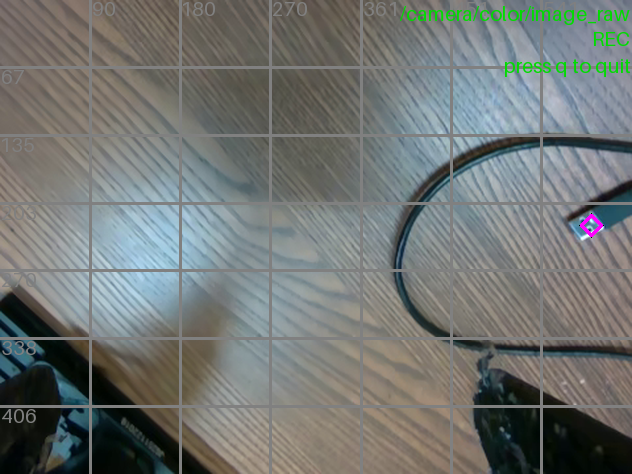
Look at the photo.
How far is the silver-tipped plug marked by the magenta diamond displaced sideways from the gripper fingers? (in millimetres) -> right: 180 mm
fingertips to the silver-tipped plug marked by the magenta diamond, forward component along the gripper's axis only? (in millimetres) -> 146 mm
